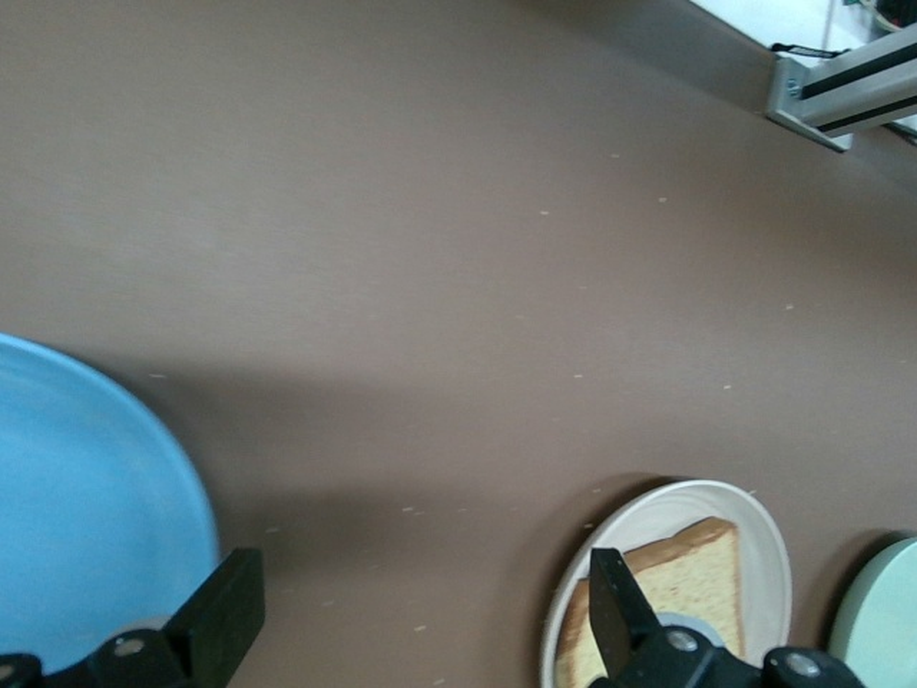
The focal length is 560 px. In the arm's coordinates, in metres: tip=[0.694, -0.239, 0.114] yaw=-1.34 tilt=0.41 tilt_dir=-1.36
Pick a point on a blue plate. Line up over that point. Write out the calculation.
Blue plate: pixel (106, 516)
Where the gripper would land: (345, 454)
Gap right in the picture ≈ -0.102 m
Gap up in the picture ≈ -0.009 m
Picture right, in the arm's axes = (cos(yaw), sin(yaw)) = (cos(-1.34), sin(-1.34)) = (0.229, -0.973)
Picture up, in the arm's axes = (-sin(yaw), cos(yaw)) = (0.973, 0.229)
Move = gap right × picture right + gap up × picture up = -0.102 × (0.229, -0.973) + (-0.009) × (0.973, 0.229) = (-0.032, 0.097) m
Target = tip + move = (0.694, -0.239) + (-0.032, 0.097) = (0.662, -0.142) m
Distance to move = √((-0.032)² + 0.097²) = 0.102 m
Lined up to begin with (within 0.02 m)? 0.102 ≥ 0.02, so no
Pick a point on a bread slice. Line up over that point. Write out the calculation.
Bread slice: pixel (685, 572)
Where the gripper would land: (345, 454)
Gap right in the picture ≈ 0.204 m
Gap up in the picture ≈ -0.097 m
Picture right, in the arm's axes = (cos(yaw), sin(yaw)) = (cos(-1.34), sin(-1.34)) = (0.229, -0.973)
Picture up, in the arm's axes = (-sin(yaw), cos(yaw)) = (0.973, 0.229)
Move = gap right × picture right + gap up × picture up = 0.204 × (0.229, -0.973) + (-0.097) × (0.973, 0.229) = (-0.048, -0.221) m
Target = tip + move = (0.694, -0.239) + (-0.048, -0.221) = (0.646, -0.460) m
Distance to move = √((-0.048)² + (-0.221)²) = 0.226 m
Lined up to begin with (within 0.02 m)? 0.226 ≥ 0.02, so no
